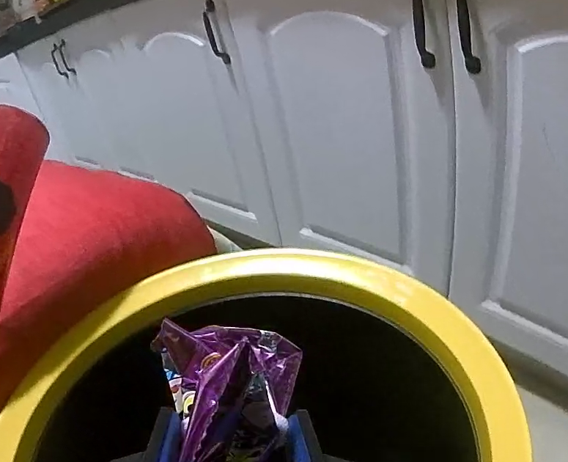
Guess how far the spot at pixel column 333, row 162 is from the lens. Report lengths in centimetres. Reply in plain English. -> The depth of the spot at pixel column 333, row 162 is 74.8 centimetres.
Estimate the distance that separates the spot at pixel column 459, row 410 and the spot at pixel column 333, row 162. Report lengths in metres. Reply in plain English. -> In the real scene, the spot at pixel column 459, row 410 and the spot at pixel column 333, row 162 are separated by 0.588 metres, point to point.
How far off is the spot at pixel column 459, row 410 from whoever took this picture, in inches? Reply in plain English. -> From where the picture was taken, the spot at pixel column 459, row 410 is about 7.6 inches away.
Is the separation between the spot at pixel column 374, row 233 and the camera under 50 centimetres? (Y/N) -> N
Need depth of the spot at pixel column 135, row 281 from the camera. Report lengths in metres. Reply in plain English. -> From the lens, the spot at pixel column 135, row 281 is about 0.277 metres away.
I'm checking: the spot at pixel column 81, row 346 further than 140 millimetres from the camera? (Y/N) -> Y
